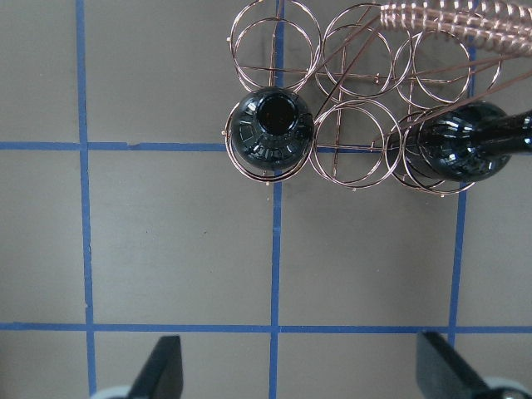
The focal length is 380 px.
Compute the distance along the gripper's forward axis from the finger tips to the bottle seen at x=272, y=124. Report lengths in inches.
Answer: 3.1
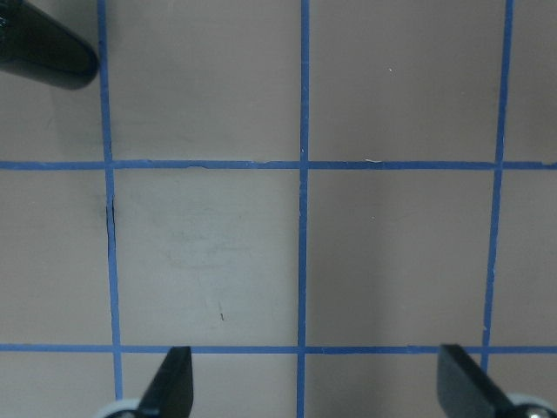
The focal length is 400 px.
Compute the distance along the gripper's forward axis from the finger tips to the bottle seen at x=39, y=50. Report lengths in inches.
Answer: 9.5
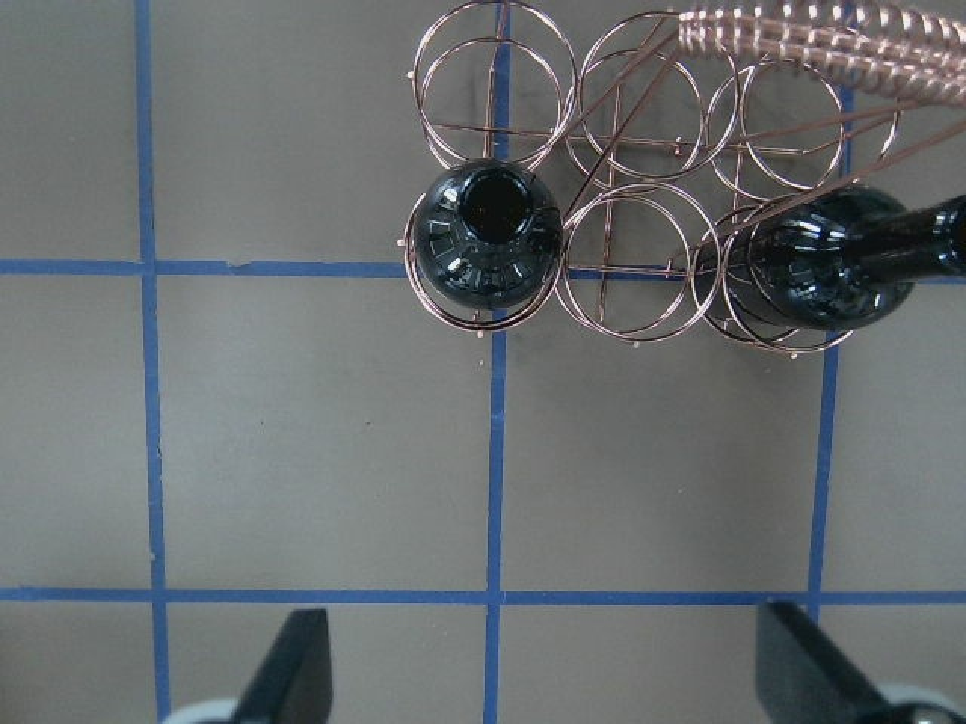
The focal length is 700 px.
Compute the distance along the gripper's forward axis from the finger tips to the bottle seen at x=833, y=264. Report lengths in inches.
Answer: 6.3
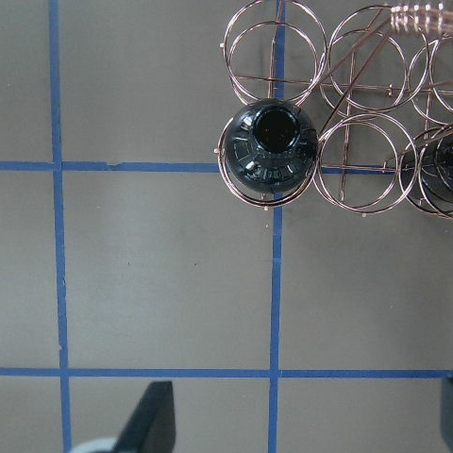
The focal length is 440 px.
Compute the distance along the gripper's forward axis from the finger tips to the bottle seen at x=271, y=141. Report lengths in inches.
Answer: 3.2
